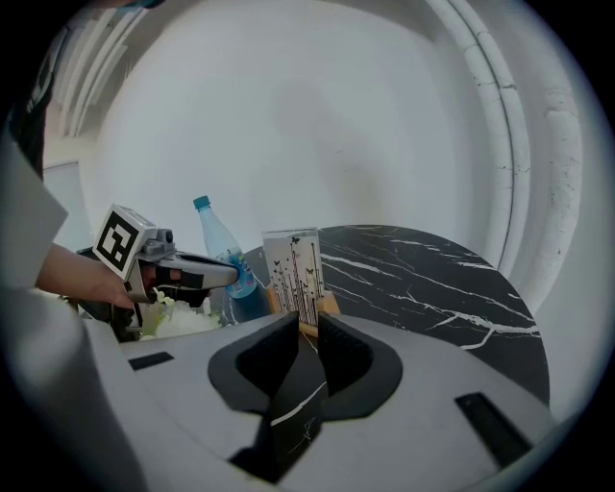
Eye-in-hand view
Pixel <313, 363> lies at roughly fourteen centimetres from the camera.
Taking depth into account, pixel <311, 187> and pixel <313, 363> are fifty-four centimetres apart.
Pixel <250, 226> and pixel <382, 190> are fifty-nine centimetres apart.
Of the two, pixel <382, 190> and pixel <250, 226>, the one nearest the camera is pixel <382, 190>.
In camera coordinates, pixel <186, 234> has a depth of seventy-three centimetres.
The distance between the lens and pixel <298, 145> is forty-nine centimetres.
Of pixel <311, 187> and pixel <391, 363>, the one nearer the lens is pixel <391, 363>.
